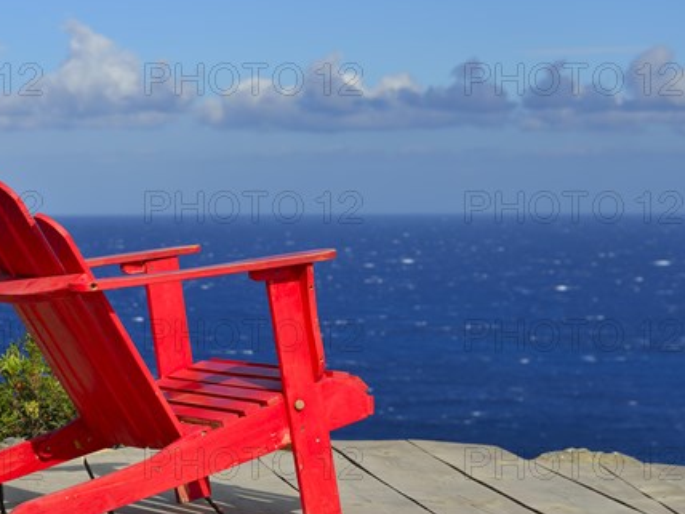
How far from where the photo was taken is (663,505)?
4120 mm

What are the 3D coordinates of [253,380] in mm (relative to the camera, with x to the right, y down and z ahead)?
(-261, 362, 3800)

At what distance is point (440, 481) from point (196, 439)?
1.21 m

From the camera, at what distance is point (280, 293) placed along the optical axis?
3.46m

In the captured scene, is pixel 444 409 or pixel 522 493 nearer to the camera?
pixel 522 493

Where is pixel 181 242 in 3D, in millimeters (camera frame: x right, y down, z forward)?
(-8409, -751, 67512)

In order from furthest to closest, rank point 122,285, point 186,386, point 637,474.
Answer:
point 637,474
point 186,386
point 122,285

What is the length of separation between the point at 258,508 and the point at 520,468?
3.60ft

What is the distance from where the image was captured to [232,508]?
3.91 meters

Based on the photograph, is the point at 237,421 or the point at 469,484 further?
the point at 469,484

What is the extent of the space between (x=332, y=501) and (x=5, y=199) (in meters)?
1.25

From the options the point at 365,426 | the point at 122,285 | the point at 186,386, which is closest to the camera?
the point at 122,285

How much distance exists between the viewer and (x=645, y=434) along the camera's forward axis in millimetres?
34640

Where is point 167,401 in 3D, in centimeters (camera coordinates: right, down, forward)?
(-49, 40, 359)

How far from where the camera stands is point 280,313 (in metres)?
3.45

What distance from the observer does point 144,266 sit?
4.05m

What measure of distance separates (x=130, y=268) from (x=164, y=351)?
282 millimetres

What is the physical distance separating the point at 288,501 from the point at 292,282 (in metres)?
0.87

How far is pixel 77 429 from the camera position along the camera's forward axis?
12.5ft

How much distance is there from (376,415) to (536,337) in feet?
70.6

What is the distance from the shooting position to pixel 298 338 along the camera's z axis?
11.5ft

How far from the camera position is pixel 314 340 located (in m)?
3.52

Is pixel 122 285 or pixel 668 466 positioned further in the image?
pixel 668 466
